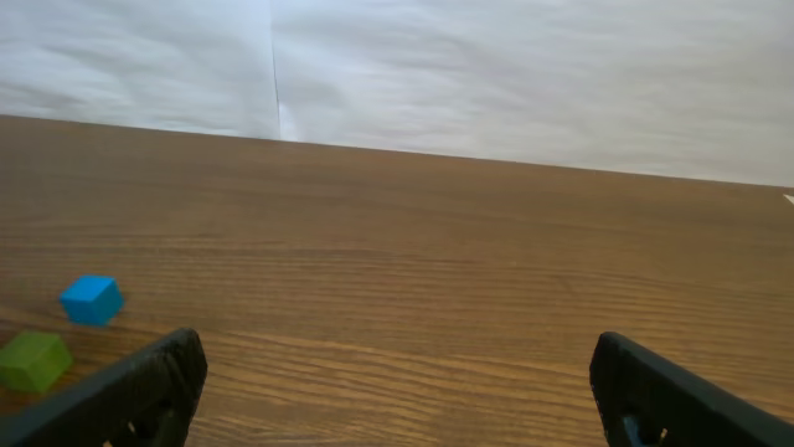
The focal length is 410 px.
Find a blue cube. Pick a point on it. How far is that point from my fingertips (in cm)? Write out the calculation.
Where the fingertips would meet: at (396, 352), depth ~ 9.9 cm
Blue cube: at (91, 298), depth ~ 30.0 cm
Ahead = object depth - fingertip depth = 30.0 - 9.9 = 20.1 cm
Right of the fingertips ~ -22.6 cm
Down from the fingertips ~ 2.2 cm
Distance = sqrt(ahead**2 + right**2 + down**2) = sqrt(20.1**2 + (-22.6)**2 + 2.2**2) = 30.3 cm
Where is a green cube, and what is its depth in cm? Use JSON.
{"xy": [34, 361], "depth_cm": 25.3}
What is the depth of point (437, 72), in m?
0.562
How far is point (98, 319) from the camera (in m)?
0.308
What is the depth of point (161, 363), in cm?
8.4
